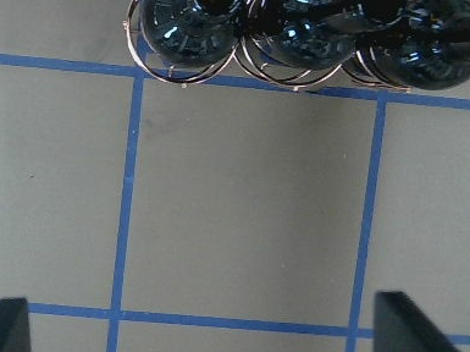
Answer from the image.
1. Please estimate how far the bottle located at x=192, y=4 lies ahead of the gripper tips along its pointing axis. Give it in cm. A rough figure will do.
14
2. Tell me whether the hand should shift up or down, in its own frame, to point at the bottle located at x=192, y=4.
up
